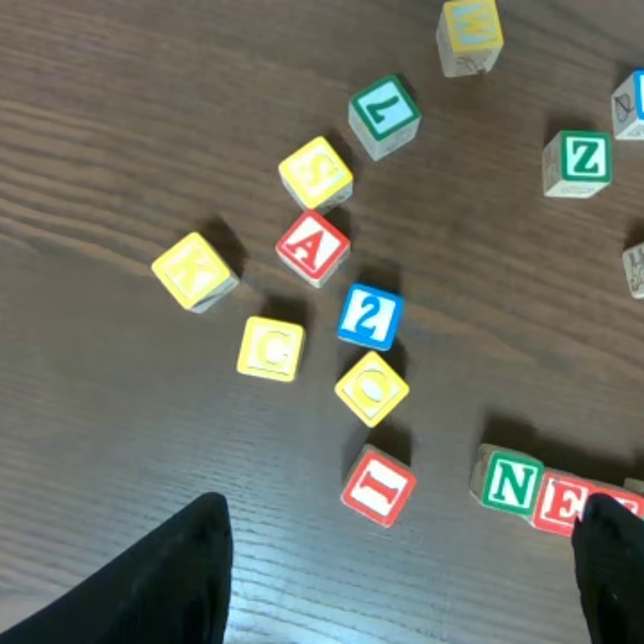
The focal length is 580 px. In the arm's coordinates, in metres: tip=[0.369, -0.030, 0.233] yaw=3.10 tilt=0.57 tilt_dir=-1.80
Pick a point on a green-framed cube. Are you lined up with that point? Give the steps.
Green-framed cube: pixel (580, 151)
Going straight down, the gripper lands at: (348, 424)
Offset right in the picture ≈ 0.127 m
Offset up in the picture ≈ 0.154 m
Picture right, in the arm's axes = (cos(yaw), sin(yaw)) = (cos(3.10), sin(3.10)) = (-0.999, 0.042)
Picture up, in the arm's axes = (-sin(yaw), cos(yaw)) = (-0.042, -0.999)
Move = offset right × picture right + offset up × picture up = 0.127 × (-0.999, 0.042) + 0.154 × (-0.042, -0.999) = (-0.133, -0.149) m
New position = tip + move = (0.369, -0.030) + (-0.133, -0.149) = (0.236, -0.179) m
Length of the move = √((-0.133)² + (-0.149)²) = 0.200 m
Lined up (within 0.02 m)? 0.200 ≥ 0.02, so no
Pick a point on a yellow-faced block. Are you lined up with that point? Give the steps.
Yellow-faced block: pixel (372, 387)
Going straight down, the gripper lands at: (348, 424)
Offset right in the picture ≈ 0.011 m
Offset up in the picture ≈ 0.021 m
Picture right, in the arm's axes = (cos(yaw), sin(yaw)) = (cos(3.10), sin(3.10)) = (-0.999, 0.042)
Picture up, in the arm's axes = (-sin(yaw), cos(yaw)) = (-0.042, -0.999)
Move = offset right × picture right + offset up × picture up = 0.011 × (-0.999, 0.042) + 0.021 × (-0.042, -0.999) = (-0.012, -0.021) m
New position = tip + move = (0.369, -0.030) + (-0.012, -0.021) = (0.357, -0.051) m
Length of the move = √((-0.012)² + (-0.021)²) = 0.024 m
Lined up (within 0.02 m)? 0.024 ≥ 0.02, so no
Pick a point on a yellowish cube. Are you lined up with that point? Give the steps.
Yellowish cube: pixel (199, 278)
Going straight down, the gripper lands at: (348, 424)
Offset right in the picture ≈ -0.080 m
Offset up in the picture ≈ 0.077 m
Picture right, in the arm's axes = (cos(yaw), sin(yaw)) = (cos(3.10), sin(3.10)) = (-0.999, 0.042)
Picture up, in the arm's axes = (-sin(yaw), cos(yaw)) = (-0.042, -0.999)
Move = offset right × picture right + offset up × picture up = -0.080 × (-0.999, 0.042) + 0.077 × (-0.042, -0.999) = (0.077, -0.080) m
New position = tip + move = (0.369, -0.030) + (0.077, -0.080) = (0.446, -0.110) m
Length of the move = √(0.077² + (-0.080)²) = 0.111 m
Lined up (within 0.02 m)? 0.111 ≥ 0.02, so no
